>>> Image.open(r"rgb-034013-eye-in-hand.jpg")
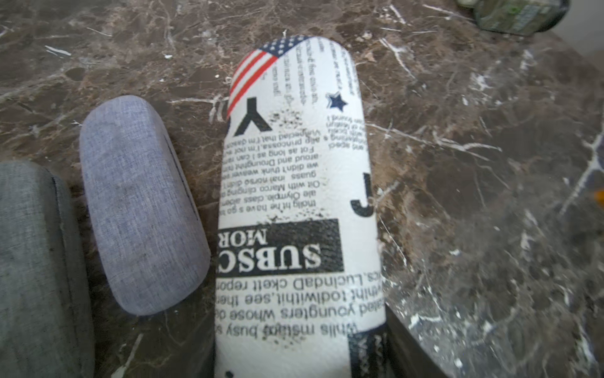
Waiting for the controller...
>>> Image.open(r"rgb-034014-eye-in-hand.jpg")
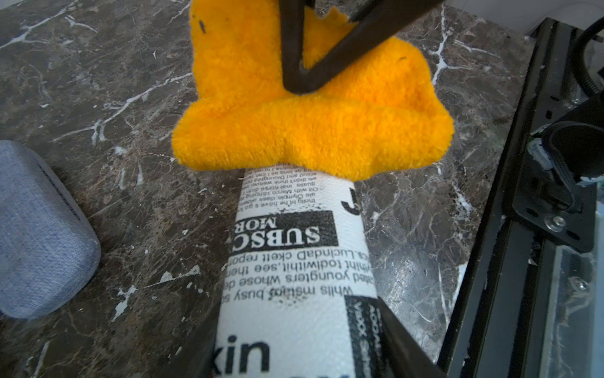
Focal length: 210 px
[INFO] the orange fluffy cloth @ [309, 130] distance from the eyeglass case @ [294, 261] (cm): 5
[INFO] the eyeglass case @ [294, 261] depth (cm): 8
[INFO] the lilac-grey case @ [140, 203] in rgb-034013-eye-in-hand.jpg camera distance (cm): 14
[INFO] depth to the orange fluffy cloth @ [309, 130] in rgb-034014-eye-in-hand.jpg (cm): 10
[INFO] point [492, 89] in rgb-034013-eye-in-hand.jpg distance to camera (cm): 28
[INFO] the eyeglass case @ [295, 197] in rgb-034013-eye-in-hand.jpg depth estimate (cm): 7
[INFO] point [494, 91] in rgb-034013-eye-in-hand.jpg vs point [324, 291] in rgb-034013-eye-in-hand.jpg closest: point [324, 291] in rgb-034013-eye-in-hand.jpg
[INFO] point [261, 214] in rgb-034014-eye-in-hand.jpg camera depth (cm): 9
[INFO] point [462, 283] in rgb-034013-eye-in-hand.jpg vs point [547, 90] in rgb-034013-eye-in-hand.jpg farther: point [547, 90] in rgb-034013-eye-in-hand.jpg
